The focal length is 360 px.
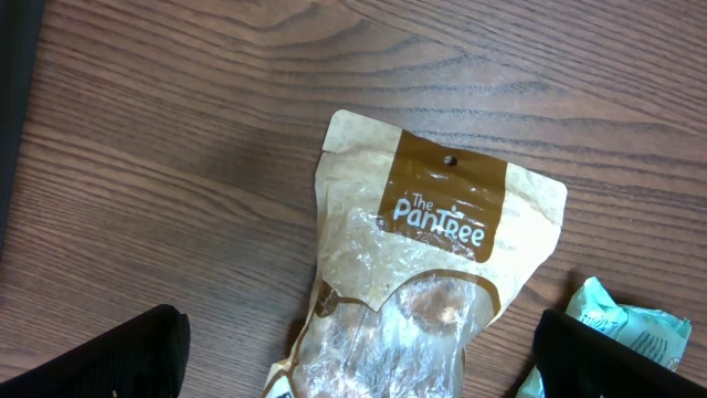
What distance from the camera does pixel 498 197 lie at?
21.3cm

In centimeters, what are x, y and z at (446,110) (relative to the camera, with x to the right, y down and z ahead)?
(5.7, -5.6, 22.2)

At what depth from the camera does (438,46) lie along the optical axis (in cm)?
21.5

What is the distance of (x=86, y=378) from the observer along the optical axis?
0.064 metres

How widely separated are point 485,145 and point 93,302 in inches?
11.31

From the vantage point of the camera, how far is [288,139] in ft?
0.742

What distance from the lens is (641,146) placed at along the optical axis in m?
0.225

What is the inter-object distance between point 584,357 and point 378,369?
16.8 cm

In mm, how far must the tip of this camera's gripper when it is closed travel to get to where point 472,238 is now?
130

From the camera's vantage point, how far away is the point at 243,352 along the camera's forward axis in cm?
25.5

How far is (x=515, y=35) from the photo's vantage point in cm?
21.3

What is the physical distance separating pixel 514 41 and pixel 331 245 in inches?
6.45

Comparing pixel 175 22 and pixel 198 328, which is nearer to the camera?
pixel 175 22

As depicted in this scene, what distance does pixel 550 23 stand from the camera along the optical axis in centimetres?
21.2

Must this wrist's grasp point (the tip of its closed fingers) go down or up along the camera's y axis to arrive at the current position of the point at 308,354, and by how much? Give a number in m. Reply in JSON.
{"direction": "down", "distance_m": 0.062}

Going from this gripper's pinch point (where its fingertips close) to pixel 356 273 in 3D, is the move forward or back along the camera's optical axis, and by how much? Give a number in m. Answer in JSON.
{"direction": "forward", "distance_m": 0.117}

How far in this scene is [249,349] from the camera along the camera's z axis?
0.255 meters

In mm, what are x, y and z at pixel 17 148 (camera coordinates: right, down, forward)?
(-217, -33, 228)

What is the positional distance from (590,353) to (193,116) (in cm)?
22.8

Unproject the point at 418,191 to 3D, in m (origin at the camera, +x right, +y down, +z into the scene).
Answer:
(0.036, -0.005, 0.208)

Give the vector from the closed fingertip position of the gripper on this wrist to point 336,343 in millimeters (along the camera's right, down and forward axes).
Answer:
(-11, 54, 125)

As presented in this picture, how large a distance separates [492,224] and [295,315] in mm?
144

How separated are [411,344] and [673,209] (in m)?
0.193

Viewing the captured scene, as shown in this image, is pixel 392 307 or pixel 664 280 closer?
pixel 392 307
